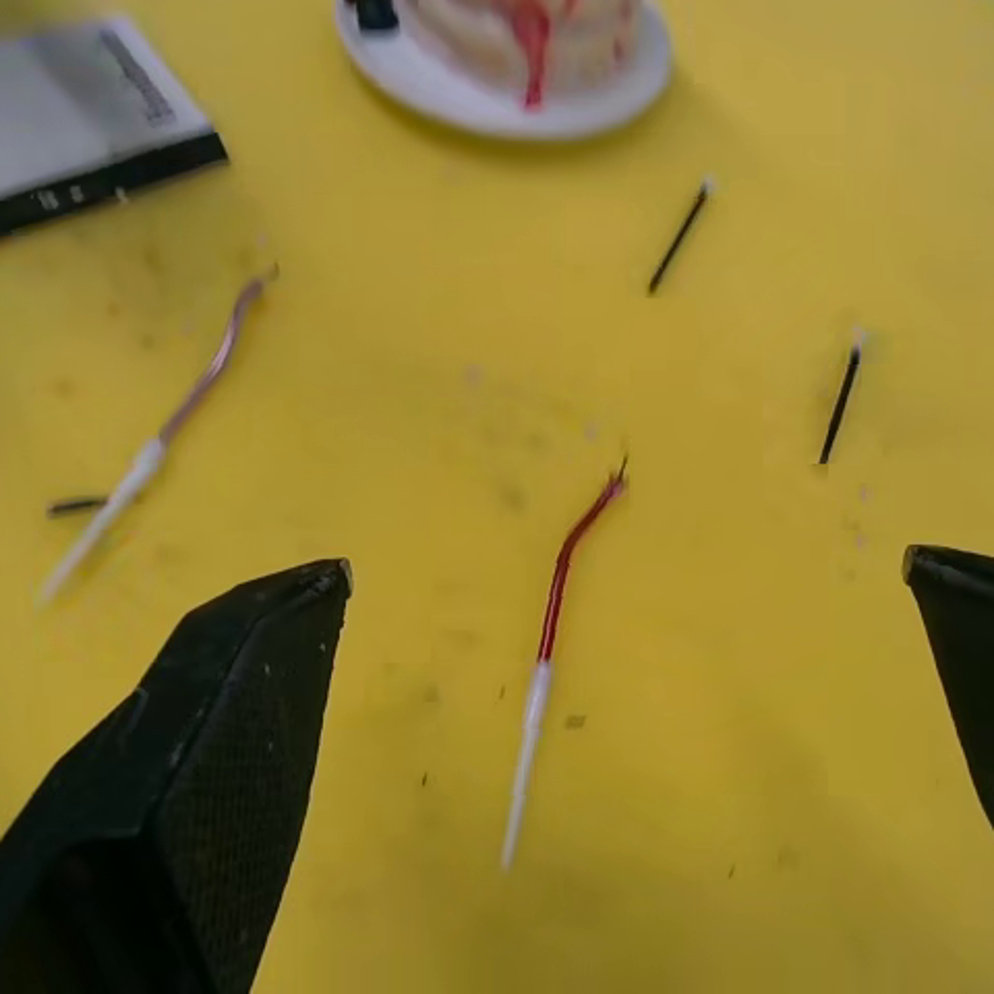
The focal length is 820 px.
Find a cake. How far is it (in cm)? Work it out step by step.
Position in the image: (537, 50)
Edge pixels: (440, 54), (630, 54)
Size in the image = 630 - 440 = 190 px
Actual size ≈ 6.3 cm
Distance from the camera = focal length * actual size / size in the image = 820 * 6.3 / 190 = 27.2 cm
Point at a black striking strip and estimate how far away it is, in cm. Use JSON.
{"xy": [36, 206], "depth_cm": 21.2}
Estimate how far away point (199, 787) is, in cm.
6.2
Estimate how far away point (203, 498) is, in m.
0.19
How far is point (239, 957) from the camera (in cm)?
6.9
